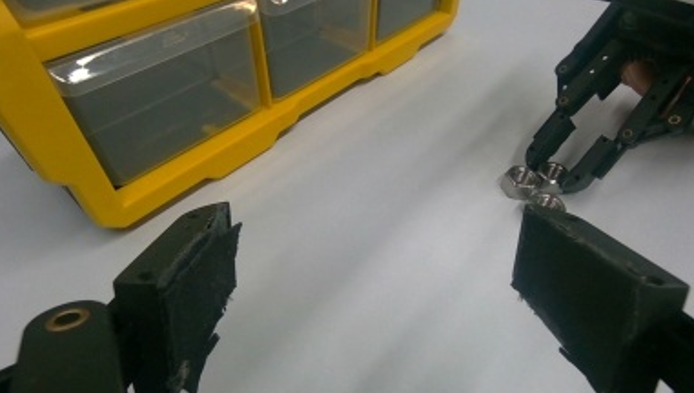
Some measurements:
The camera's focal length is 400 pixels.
Operator: Give me the direct distance from the surface at column 651, row 79 to the surface at column 91, row 17. In centimeters, please.
Robot: 32.4 centimeters.
Operator: How far away from the viewer does the surface at column 374, row 151 sit (centimeters)?
Robot: 29.9 centimeters.
Operator: From where the camera sits, does the surface at column 363, row 142 lie nearer than the surface at column 469, row 217? (yes/no)
Robot: No.
Operator: Find the depth of the surface at column 91, row 17. In centimeters, please.
Robot: 17.4 centimeters.
Operator: please estimate depth for the surface at column 263, row 177
In centimeters, please.
Robot: 27.8 centimeters.
Operator: How far is the surface at column 133, row 270 away from the surface at column 363, row 142 (centimeters)?
Robot: 24.9 centimeters.
